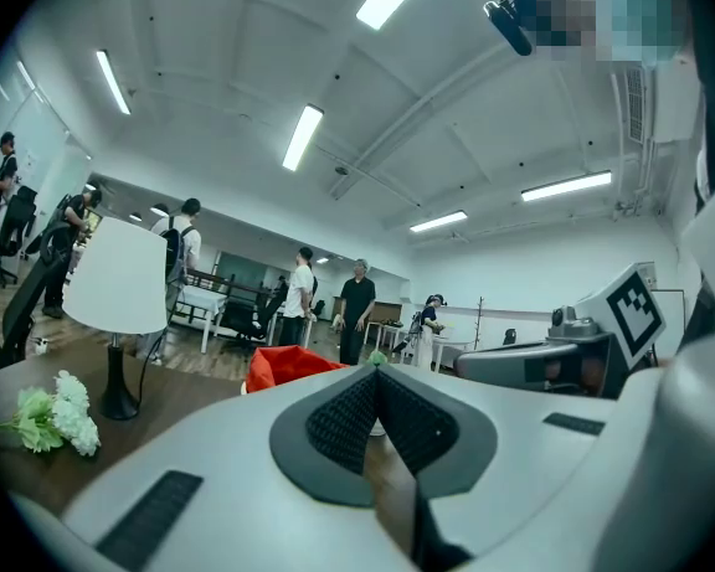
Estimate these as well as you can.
The z-distance from the camera to the spot at (x=200, y=283) is 3.03 m.
In camera coordinates, the spot at (x=304, y=143) has a depth of 1.89 m.
Along the camera's viewing axis, the spot at (x=392, y=433) is 0.09 m out.
The picture puts the spot at (x=407, y=175) at a depth of 2.98 m.
Seen from the camera, the spot at (x=327, y=209) lies at a depth of 3.95 m.
Between the spot at (x=458, y=158) and the spot at (x=504, y=225), the more distant from the lens is the spot at (x=504, y=225).
As the crow flies, the spot at (x=504, y=225) to the spot at (x=392, y=433) is 4.24 m.
